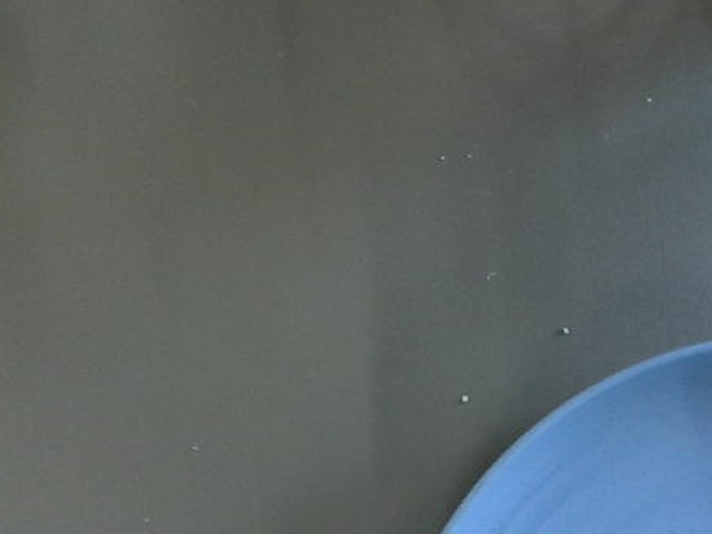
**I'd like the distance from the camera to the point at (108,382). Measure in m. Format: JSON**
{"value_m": 0.218}

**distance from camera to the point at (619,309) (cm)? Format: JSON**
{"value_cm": 23.5}

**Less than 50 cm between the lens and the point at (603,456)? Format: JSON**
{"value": true}

